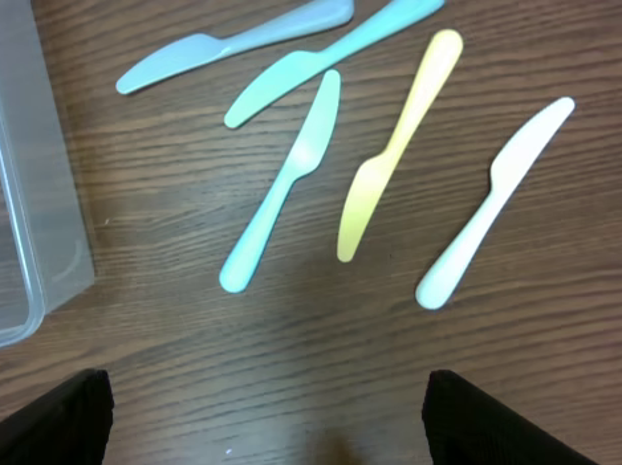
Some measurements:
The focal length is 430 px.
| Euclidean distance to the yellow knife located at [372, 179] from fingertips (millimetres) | 233 |
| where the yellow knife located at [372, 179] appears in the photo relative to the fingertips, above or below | above |
